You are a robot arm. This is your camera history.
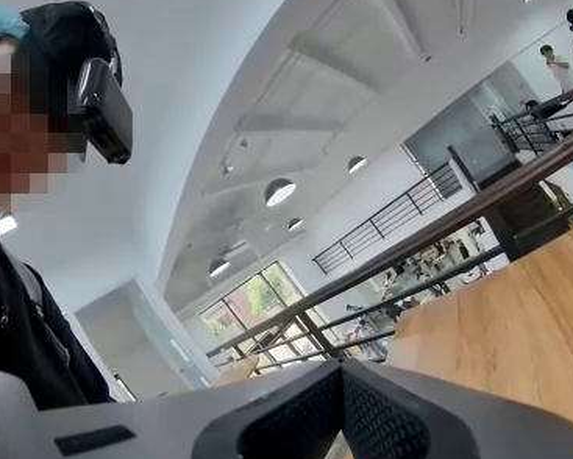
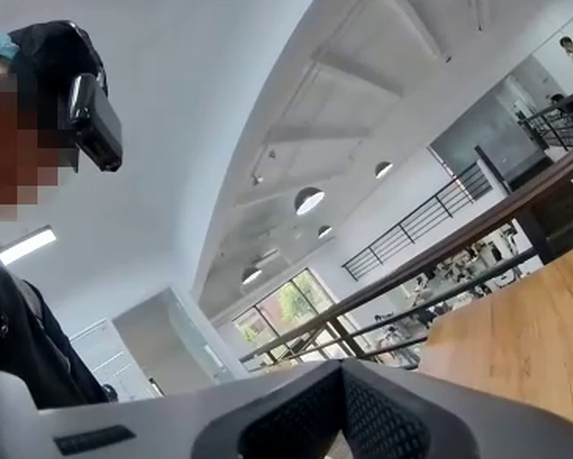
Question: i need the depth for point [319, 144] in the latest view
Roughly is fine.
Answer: Depth: 451 centimeters.

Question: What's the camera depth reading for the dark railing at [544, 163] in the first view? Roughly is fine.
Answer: About 47 centimeters.

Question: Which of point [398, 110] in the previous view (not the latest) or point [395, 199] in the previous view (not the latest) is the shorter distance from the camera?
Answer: Point [398, 110] in the previous view (not the latest) is nearer.

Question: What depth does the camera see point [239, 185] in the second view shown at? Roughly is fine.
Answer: Around 168 centimeters.

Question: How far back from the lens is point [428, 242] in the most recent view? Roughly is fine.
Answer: 546 centimeters.

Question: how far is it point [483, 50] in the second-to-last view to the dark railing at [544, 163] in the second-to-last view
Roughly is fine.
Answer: Somewhere around 559 centimeters.

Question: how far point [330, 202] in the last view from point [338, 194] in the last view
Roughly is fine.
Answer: 33 centimeters

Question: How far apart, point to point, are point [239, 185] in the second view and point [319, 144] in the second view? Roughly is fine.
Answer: Straight line: 328 centimeters.

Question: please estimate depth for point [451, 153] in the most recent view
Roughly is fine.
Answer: It's roughly 478 centimeters from the lens.

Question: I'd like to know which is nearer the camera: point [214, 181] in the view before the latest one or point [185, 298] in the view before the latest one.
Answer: The nearer one is point [214, 181] in the view before the latest one.

